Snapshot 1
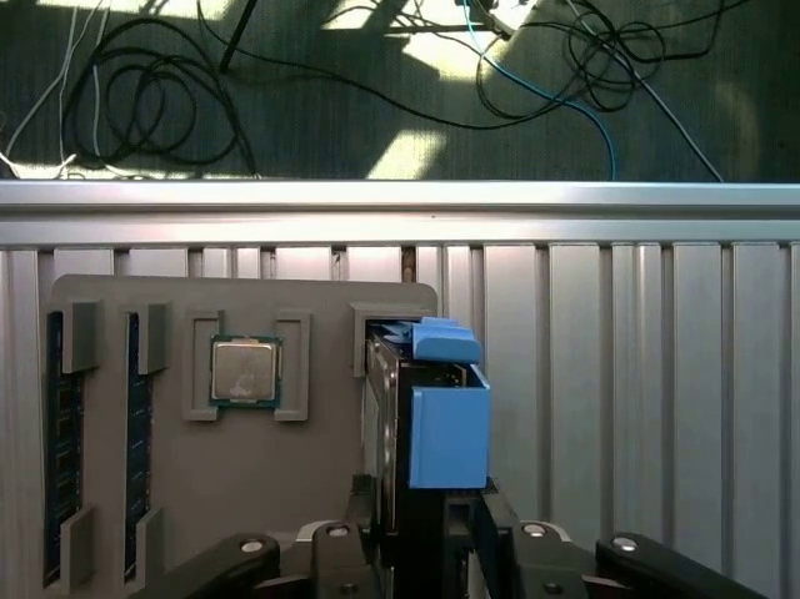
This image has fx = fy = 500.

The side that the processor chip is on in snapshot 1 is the left.
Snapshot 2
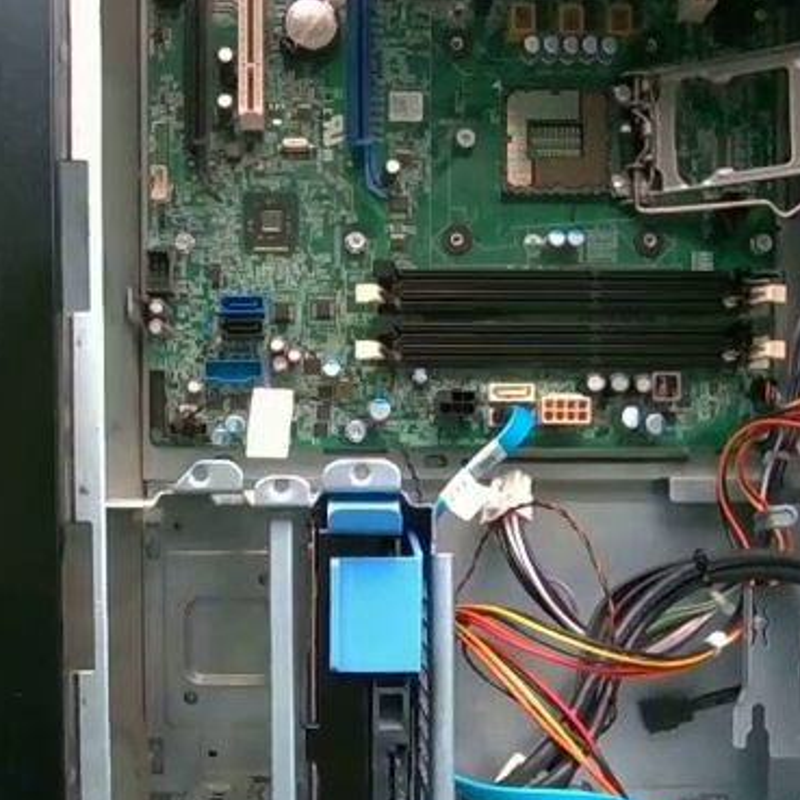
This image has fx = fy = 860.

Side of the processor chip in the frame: right.
